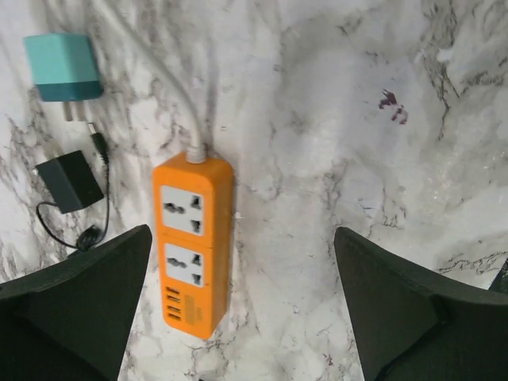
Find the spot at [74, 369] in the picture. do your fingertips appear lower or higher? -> In the picture, the fingertips appear higher than the spot at [74, 369].
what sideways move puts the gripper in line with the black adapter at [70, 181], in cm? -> I'd say 15.2 cm to the left.
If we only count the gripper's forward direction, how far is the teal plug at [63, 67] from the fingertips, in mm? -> It's 124 mm.
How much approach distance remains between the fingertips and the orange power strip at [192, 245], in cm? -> Looks like 3.8 cm.
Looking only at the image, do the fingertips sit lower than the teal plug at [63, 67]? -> Yes.
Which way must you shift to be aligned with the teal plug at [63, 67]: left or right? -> That's left.
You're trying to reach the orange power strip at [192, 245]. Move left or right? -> Should be left.
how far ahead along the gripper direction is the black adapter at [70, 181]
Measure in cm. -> Still 9.6 cm.
